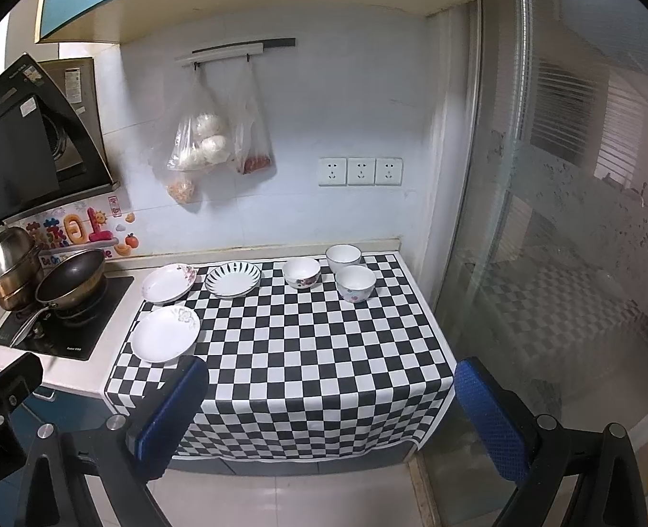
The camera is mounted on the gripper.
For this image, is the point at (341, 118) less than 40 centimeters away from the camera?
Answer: nope
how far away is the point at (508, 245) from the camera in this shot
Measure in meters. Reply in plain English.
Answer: Along the camera's viewing axis, the point at (508, 245) is 0.576 meters out.
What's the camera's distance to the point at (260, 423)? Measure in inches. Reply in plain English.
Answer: The point at (260, 423) lies at roughly 23.1 inches from the camera.
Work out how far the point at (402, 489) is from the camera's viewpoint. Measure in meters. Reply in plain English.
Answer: The distance from the camera to the point at (402, 489) is 0.929 meters.
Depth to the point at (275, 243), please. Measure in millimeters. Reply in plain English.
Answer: The point at (275, 243) sits 987 millimeters from the camera.
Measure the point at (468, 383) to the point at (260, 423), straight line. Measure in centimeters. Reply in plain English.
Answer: The point at (468, 383) and the point at (260, 423) are 61.7 centimeters apart.
